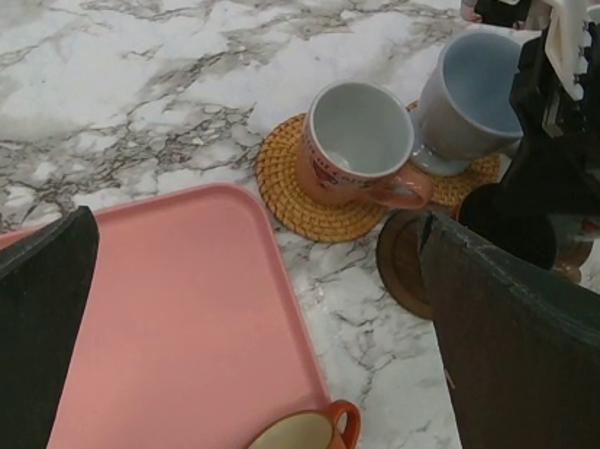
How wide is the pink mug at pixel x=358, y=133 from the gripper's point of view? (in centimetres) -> 7.0 cm
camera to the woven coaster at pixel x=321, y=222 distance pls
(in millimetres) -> 421 mm
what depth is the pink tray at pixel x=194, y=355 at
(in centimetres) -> 36.9 cm
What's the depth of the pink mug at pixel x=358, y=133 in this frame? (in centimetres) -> 39.0 cm
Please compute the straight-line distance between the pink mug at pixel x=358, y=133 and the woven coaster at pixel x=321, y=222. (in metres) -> 0.075 m
